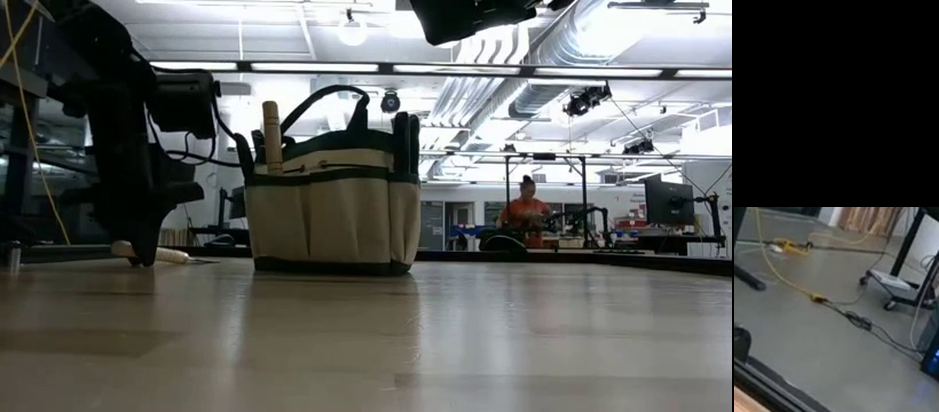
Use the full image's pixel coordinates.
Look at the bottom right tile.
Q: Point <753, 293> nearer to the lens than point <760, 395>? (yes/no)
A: No
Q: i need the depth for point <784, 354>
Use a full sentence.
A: The range from the camera to point <784, 354> is 8.6 ft.
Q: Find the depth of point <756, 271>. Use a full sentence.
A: From the viewpoint of this photo, point <756, 271> is 11.8 ft away.
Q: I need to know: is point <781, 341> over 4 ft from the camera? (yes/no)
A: Yes
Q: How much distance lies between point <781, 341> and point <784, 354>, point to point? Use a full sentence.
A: The actual distance between point <781, 341> and point <784, 354> is close to 0.5 ft.
